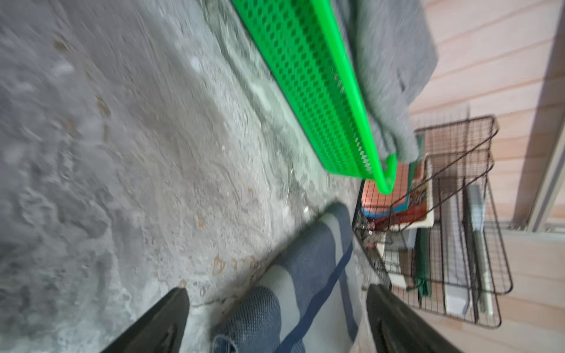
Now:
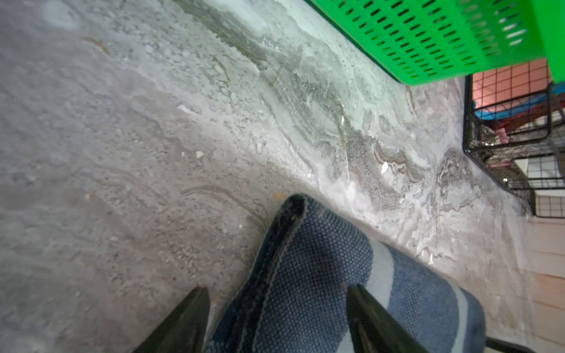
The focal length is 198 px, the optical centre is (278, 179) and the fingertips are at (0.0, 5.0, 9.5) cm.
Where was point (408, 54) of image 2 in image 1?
[329, 155]
